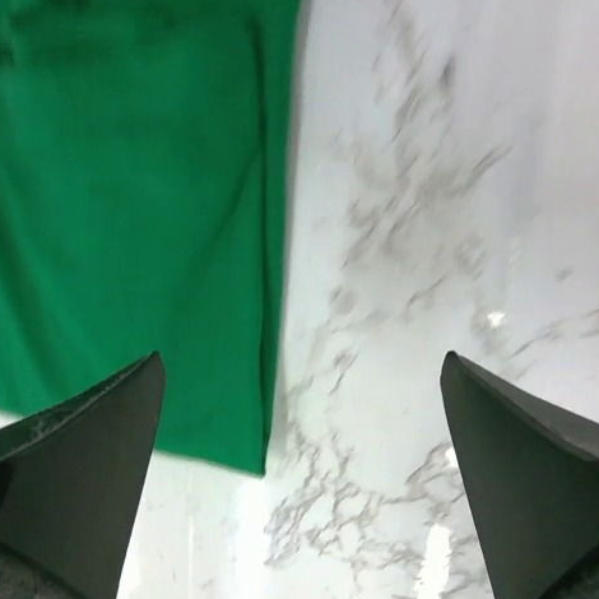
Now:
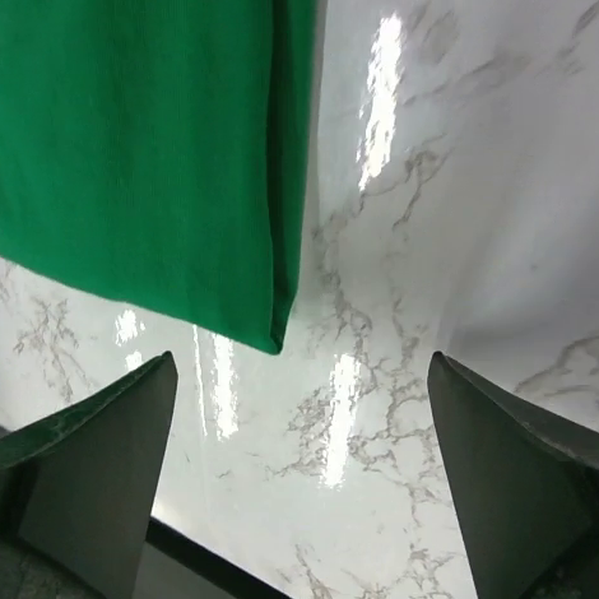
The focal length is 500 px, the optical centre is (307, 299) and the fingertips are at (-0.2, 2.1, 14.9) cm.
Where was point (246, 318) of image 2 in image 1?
[242, 440]
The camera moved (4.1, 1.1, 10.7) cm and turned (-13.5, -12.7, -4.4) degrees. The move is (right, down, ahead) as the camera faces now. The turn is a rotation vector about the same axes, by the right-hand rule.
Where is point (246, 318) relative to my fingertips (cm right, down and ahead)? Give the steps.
Same point in image 1: (242, 440)
Lens distortion: small
Corrected for the turn = (242, 440) rotated by (13.5, 12.7, 4.4) degrees = (348, 317)
Parallax in x = 348 - 246 = 102 px
Pixels from centre = 348 - 307 = 41 px
Depth = (focal length · move right - pixels from centre · move ahead) / parallax = (500 · 4.1 - 41 · 10.7) / 102 = (2050 - 438.7) / 102 = 1611.3 / 102 = 15.8 cm
Right of the camera = (x - centre x) · depth / focal length = (246 - 307) · 15.8 / 500 = -1.9 cm
Down from the camera = (y - centre y) · depth / focal length = (318 - 299) · 15.8 / 500 = 0.6 cm
From the fingertips = (right, down, depth) - fingertips = (-1.9, 0.6, 15.8) - (-0.2, 2.1, 14.9) = (-1.7, -1.5, 0.9) cm
Between the fingers? no
